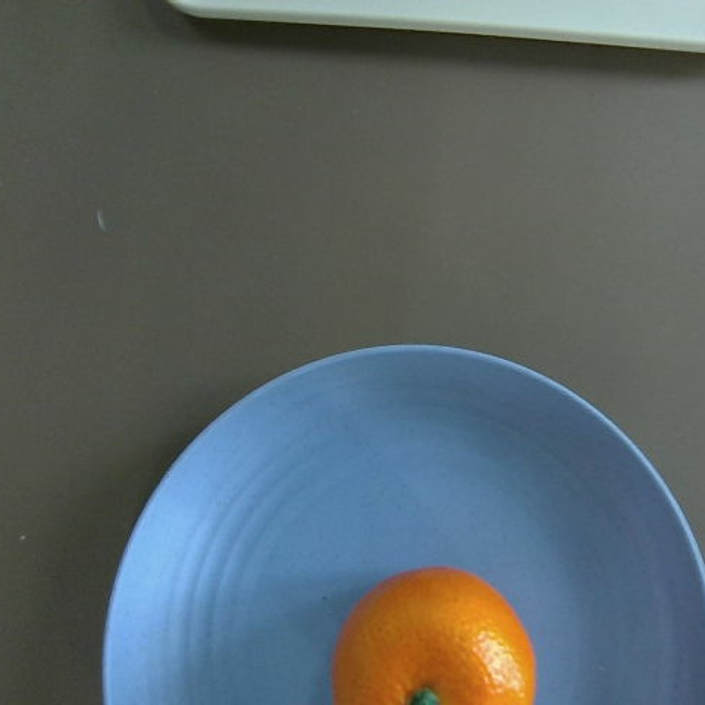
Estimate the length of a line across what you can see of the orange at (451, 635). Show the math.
Real size ≈ 6.8 cm
Opposite edges: (340, 635), (526, 635)
Size in pixels = 526 − 340 = 186 px
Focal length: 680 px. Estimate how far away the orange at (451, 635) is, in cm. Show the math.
Distance = focal length × real size / size in pixels = 680 × 6.8 / 186 = 24.9 cm
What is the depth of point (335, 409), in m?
0.274
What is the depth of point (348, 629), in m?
0.244
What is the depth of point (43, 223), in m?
0.315
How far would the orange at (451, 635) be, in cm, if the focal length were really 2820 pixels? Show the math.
Distance = focal length × real size / size in pixels = 2820 × 6.8 / 186 = 103.1 cm
